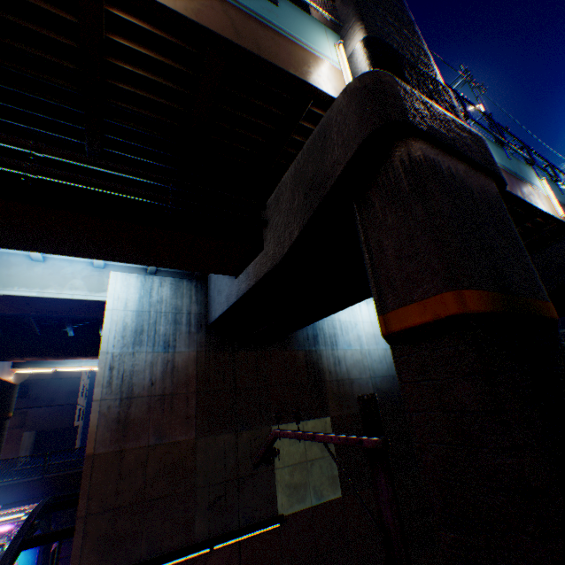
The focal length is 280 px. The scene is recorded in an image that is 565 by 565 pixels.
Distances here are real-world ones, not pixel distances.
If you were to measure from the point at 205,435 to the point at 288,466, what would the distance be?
143 inches

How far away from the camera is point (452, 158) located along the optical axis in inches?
211

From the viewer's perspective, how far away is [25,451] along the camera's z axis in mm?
31987

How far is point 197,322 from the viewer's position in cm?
1151

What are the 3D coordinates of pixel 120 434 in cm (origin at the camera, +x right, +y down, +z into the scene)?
(-512, 483, 898)

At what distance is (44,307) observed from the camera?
10.3 m

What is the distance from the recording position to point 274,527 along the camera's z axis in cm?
1011

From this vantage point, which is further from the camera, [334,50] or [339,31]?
[339,31]

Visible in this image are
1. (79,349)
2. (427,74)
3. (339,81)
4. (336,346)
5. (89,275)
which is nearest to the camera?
(339,81)

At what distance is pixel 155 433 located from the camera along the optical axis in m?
9.43

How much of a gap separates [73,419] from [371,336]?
36458 mm

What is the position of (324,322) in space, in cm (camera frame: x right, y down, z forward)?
(220, 212, 1477)

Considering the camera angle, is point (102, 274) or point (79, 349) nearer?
point (102, 274)

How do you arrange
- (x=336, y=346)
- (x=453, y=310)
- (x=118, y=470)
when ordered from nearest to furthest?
(x=453, y=310), (x=118, y=470), (x=336, y=346)

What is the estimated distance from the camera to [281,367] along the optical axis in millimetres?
12581

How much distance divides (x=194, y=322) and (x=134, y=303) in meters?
2.32

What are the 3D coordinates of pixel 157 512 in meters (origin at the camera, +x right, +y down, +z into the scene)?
(-3.85, 7.08, 8.70)

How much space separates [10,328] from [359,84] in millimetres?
22394

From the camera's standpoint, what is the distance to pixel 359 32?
20.3ft

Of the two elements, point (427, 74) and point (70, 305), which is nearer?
point (427, 74)

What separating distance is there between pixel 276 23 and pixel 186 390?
10754 millimetres

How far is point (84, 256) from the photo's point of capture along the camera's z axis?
23.9ft

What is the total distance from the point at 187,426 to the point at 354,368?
27.8ft
